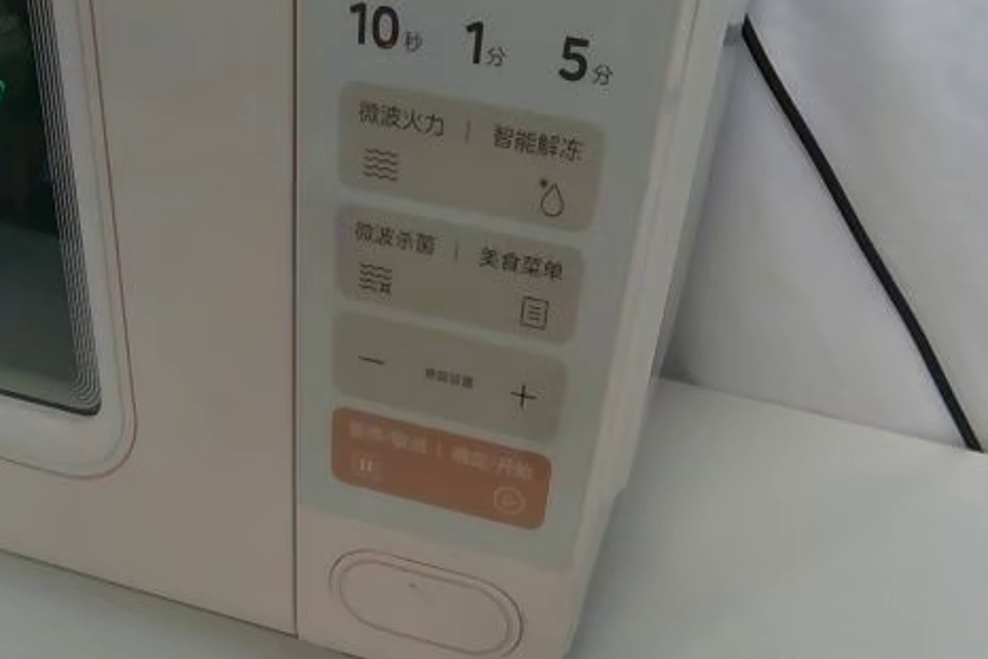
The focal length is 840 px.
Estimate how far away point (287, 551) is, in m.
0.24
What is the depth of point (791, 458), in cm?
44.7
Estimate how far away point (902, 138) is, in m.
0.42
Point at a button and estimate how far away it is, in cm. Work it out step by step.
Location: (414, 600)
Opposite edges: (331, 579), (519, 628)
Apparent size = sqrt((519 - 331)^2 + (628 - 579)^2) = 194 px
Real size ≈ 5.8 cm
Depth = focal length * real size / apparent size = 840 * 5.8 / 194 = 25.1 cm
